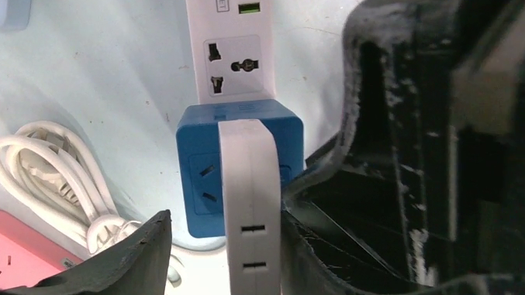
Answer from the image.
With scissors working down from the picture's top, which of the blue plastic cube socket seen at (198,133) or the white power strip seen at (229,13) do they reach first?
the white power strip
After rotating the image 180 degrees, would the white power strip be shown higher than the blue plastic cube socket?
no
